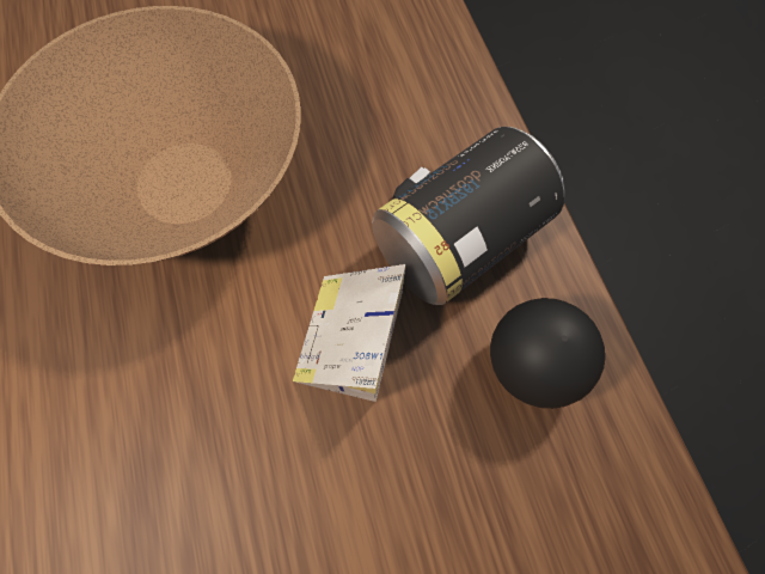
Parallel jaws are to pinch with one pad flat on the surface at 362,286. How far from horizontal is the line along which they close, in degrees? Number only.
47

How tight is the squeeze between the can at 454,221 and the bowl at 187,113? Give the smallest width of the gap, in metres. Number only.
0.061

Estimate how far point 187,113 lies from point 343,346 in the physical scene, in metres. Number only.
0.225

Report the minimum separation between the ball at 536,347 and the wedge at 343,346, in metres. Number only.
0.062

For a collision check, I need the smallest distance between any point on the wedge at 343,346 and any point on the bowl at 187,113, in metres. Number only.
0.070

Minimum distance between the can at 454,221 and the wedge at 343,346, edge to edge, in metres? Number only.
0.005

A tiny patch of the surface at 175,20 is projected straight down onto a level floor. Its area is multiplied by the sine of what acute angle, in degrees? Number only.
27

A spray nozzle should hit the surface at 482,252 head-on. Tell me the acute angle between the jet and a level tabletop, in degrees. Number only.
32

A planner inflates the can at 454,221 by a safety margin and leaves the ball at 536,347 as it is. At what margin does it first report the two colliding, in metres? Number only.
0.029

